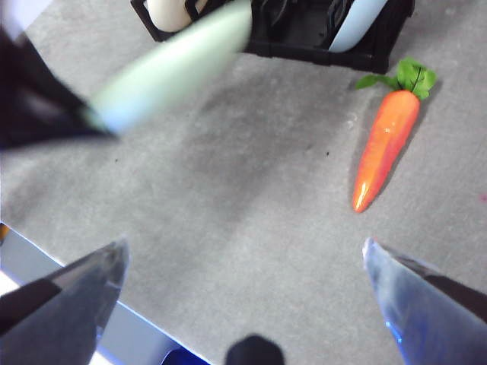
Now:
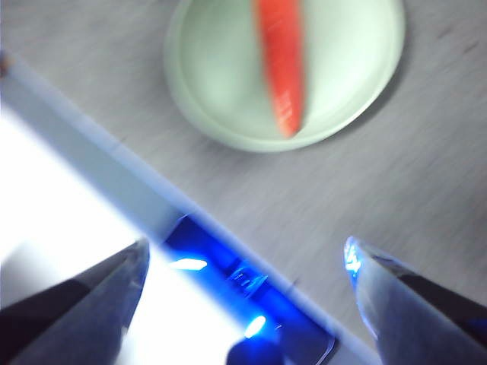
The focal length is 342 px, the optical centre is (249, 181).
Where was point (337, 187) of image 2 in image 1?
[251, 271]
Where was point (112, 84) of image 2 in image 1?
[77, 226]
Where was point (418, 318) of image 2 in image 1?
on the gripper
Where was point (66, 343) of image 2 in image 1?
on the gripper
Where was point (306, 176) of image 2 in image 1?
[227, 268]
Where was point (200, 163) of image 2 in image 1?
[146, 274]
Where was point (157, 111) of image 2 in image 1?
[112, 240]
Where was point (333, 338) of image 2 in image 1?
on the gripper
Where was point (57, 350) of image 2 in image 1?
on the gripper
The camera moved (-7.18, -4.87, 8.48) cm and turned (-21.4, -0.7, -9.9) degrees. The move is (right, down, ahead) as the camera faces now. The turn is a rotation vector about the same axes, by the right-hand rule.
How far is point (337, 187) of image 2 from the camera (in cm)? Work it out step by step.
Same point in image 1: (251, 271)
Lens distortion: small
Corrected for the turn = (251, 271) rotated by (21.4, 0.7, 9.9) degrees = (251, 141)
Shift in x = 251 − 337 = -86 px
Pixels from centre = 251 − 249 = 2 px
Depth = (focal length × move right − pixels from centre × move ahead) ÷ shift = (342 × (-7.18) − 2 × 8.48) ÷ (-86) = (-2455.56 − 16.96) ÷ (-86) = -2472.52 ÷ (-86) = 28.8 cm
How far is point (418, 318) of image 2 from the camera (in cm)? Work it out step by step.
Same point in image 1: it moves with the camera, so can't triangulate
Depth by eye ≈ 7.1 cm
